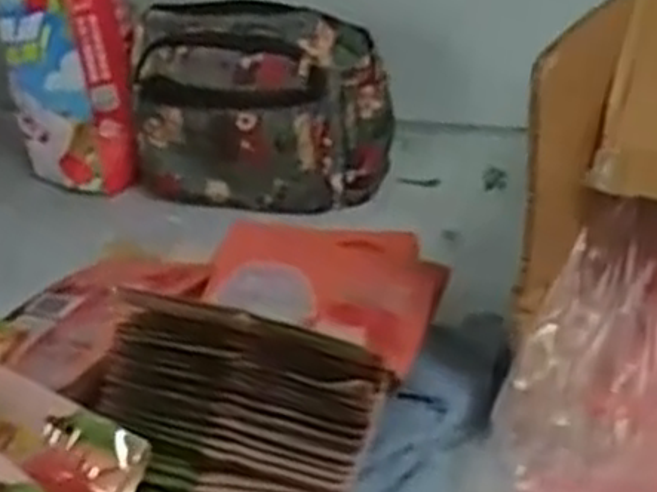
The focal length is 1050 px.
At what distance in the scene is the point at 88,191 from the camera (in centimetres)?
116.5

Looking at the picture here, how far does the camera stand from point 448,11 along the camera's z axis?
1269 millimetres

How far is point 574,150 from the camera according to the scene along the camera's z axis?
585 millimetres

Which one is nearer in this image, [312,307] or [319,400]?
[319,400]

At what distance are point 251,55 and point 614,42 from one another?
495mm

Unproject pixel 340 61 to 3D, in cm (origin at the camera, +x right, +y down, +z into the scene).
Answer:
(1.1, -17.9, 101.2)

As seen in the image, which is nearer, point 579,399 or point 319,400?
point 319,400

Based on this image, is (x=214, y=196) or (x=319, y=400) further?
(x=214, y=196)

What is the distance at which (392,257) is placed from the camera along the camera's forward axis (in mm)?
810

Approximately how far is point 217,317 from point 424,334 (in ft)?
0.670

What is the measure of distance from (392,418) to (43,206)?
645 mm

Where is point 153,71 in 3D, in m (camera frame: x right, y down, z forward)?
(-0.176, -0.175, 1.044)

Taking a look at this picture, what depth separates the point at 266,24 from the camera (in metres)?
1.019

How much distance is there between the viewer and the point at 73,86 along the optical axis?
3.646ft

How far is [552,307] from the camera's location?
25.22 inches

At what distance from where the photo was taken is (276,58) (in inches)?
39.90

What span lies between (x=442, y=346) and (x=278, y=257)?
147mm

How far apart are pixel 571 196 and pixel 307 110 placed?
1.464 ft

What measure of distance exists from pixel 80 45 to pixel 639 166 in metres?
0.663

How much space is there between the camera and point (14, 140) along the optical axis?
124.0cm

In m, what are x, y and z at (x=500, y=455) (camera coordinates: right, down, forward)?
(0.102, 0.124, 0.624)

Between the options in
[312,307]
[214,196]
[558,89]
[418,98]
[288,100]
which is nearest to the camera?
[558,89]

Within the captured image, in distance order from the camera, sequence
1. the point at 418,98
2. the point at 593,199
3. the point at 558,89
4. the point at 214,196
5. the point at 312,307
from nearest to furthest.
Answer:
the point at 558,89
the point at 593,199
the point at 312,307
the point at 214,196
the point at 418,98
